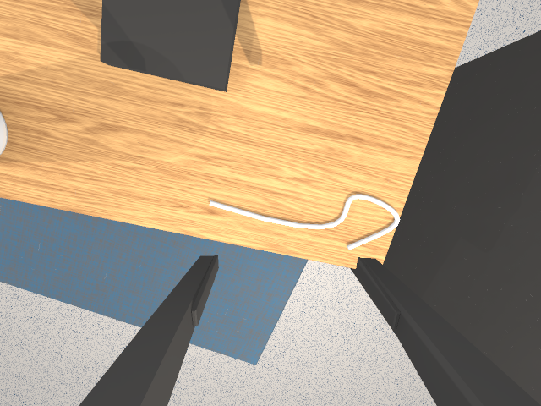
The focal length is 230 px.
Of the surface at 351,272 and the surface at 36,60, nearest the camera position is the surface at 36,60.
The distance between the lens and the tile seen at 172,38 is 185 mm.
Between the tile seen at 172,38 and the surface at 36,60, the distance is 122 mm.
